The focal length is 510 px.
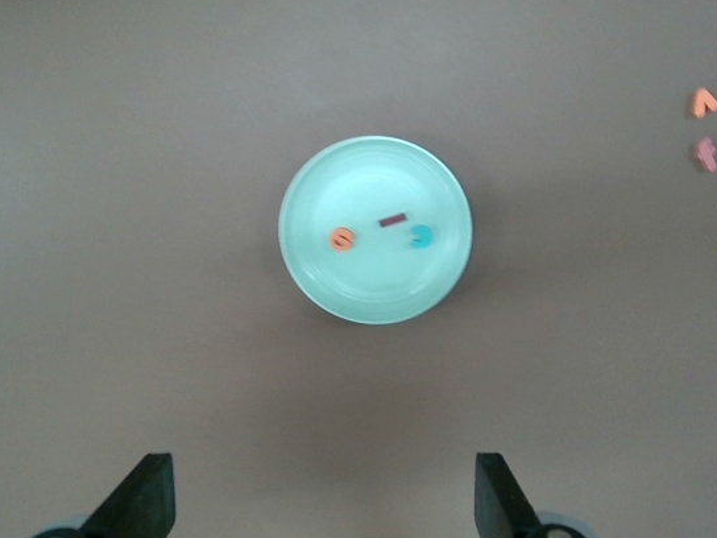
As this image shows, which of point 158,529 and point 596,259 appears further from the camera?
point 596,259

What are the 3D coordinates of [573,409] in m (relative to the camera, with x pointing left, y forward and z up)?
(-0.254, 0.599, -0.165)

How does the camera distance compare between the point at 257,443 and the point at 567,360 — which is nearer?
the point at 567,360

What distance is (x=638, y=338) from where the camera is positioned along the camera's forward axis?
57.3cm

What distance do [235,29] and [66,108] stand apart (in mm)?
199

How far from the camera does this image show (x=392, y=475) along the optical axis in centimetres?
63.2

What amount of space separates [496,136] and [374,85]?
13.5 centimetres

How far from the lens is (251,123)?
0.530 metres

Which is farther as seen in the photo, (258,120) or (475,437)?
(475,437)

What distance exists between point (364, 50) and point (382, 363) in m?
0.339

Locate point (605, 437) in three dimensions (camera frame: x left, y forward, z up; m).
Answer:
(-0.296, 0.607, -0.201)

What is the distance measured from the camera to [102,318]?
595mm

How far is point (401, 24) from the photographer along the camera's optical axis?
500 millimetres

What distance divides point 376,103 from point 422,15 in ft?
0.308

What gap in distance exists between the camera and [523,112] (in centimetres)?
51.6

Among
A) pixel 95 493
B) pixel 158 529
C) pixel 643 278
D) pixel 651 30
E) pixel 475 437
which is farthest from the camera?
pixel 95 493

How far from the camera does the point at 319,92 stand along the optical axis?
20.46 inches

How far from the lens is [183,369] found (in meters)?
0.607

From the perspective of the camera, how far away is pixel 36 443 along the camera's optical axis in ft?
2.112

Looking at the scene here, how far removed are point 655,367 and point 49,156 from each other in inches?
28.16

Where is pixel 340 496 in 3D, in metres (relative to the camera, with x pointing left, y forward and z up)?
(0.023, 0.644, -0.288)

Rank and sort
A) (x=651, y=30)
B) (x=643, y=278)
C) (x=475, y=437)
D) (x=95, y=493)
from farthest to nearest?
(x=95, y=493), (x=475, y=437), (x=643, y=278), (x=651, y=30)

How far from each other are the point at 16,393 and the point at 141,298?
21.5 cm
